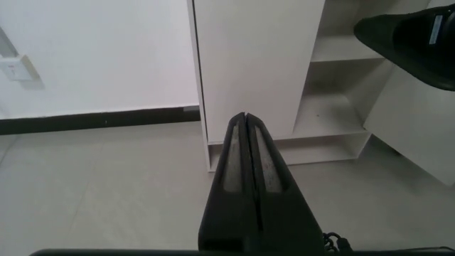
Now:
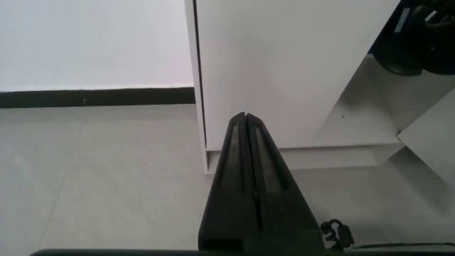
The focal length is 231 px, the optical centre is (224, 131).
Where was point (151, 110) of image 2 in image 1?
[161, 127]
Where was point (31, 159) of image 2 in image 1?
[62, 169]
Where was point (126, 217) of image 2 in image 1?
[143, 209]
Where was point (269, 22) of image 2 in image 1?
[243, 35]
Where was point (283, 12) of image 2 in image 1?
[251, 28]
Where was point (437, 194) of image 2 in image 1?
[410, 176]
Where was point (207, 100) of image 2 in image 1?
[207, 96]
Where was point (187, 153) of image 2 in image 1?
[193, 158]
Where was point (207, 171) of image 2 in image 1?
[210, 169]
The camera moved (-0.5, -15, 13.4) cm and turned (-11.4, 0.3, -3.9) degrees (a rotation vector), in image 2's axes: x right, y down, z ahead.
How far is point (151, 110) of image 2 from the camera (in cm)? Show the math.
In image 1: (161, 127)
Lens distortion: small
Without the rotation = (161, 127) rotated by (11.4, -0.3, 3.9) degrees = (160, 76)
Shift in y = 76 − 110 = -34 px
Pixels from centre = 76 − 131 = -55 px
Depth = (focal length × move down − pixels from centre × move ahead) ÷ shift = (231 × (-15) − (-55) × 13.4) ÷ (-34) = (-3465 − (-737)) ÷ (-34) = -2728 ÷ (-34) = 80.2 cm
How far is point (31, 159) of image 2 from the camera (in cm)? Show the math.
In image 1: (62, 169)
Lens distortion: small
Without the rotation = (62, 169) rotated by (11.4, -0.3, 3.9) degrees = (61, 112)
Shift in y = 112 − 159 = -47 px
Pixels from centre = 112 − 131 = -19 px
Depth = (focal length × move down − pixels from centre × move ahead) ÷ shift = (231 × (-15) − (-19) × 13.4) ÷ (-47) = (-3465 − (-254.6)) ÷ (-47) = -3210.4 ÷ (-47) = 68.3 cm
